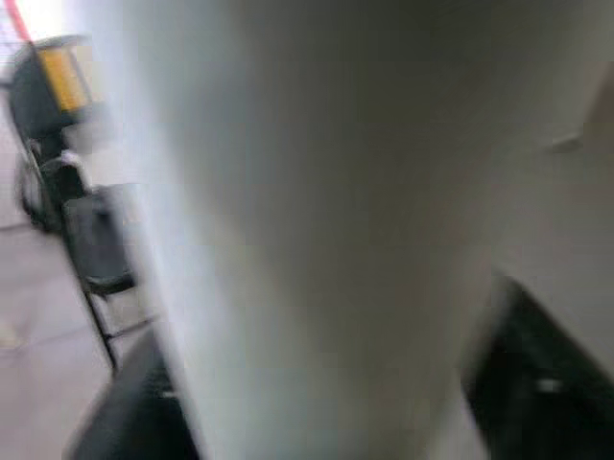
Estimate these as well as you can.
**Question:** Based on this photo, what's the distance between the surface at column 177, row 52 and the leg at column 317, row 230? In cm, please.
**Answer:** 3.7 centimeters

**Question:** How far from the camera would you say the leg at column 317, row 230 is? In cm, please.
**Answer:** 6.6 centimeters

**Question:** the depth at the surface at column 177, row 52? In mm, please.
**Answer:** 62 millimeters

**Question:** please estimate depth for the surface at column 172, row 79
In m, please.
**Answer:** 0.063 meters

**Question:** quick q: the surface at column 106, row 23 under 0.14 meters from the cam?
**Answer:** Yes

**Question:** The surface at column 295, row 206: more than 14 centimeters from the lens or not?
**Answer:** No

